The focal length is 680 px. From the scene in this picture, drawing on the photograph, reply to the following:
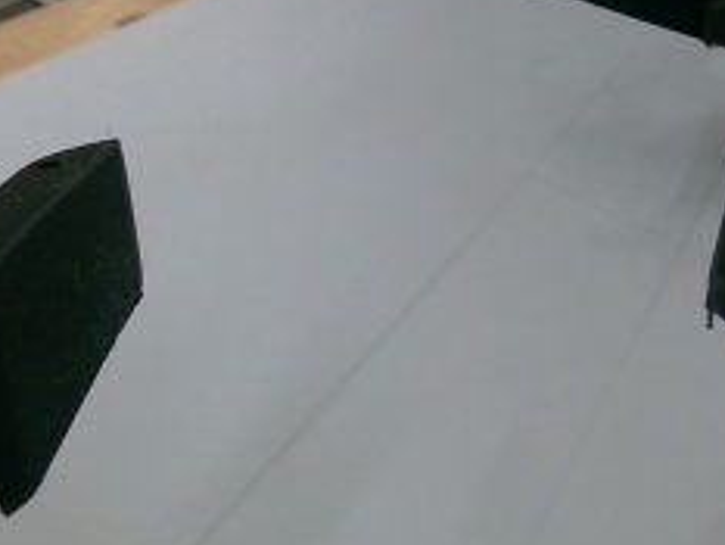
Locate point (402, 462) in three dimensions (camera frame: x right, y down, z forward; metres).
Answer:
(0.016, 0.072, 0.260)

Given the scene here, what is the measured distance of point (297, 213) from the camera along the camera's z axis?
351 mm

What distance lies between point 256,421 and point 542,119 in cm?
27.3

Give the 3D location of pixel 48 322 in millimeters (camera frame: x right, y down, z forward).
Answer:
(-35, 5, 76)

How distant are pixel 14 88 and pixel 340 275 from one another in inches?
9.76

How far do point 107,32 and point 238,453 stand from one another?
1.247 feet

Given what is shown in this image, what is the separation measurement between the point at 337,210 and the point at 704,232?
200 millimetres

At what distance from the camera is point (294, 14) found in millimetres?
504

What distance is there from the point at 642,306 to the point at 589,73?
8.75 inches

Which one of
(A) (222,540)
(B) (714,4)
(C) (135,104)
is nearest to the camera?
(A) (222,540)

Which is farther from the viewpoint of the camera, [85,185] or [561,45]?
[561,45]

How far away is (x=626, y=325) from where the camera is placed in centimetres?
31.3

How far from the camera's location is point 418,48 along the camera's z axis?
0.48 meters

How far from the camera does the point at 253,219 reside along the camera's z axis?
13.65 inches

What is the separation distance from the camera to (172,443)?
0.854 ft

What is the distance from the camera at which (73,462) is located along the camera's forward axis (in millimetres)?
253

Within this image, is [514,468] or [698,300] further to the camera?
[698,300]

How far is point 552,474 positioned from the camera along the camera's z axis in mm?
260

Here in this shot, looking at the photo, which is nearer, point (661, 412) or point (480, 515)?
point (480, 515)

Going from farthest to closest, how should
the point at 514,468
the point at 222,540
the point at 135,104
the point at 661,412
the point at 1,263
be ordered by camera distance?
1. the point at 135,104
2. the point at 661,412
3. the point at 514,468
4. the point at 222,540
5. the point at 1,263

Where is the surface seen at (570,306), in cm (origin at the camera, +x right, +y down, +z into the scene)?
(9.9, 1.6, 31.9)

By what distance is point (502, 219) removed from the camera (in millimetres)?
359

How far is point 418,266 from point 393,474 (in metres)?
0.11
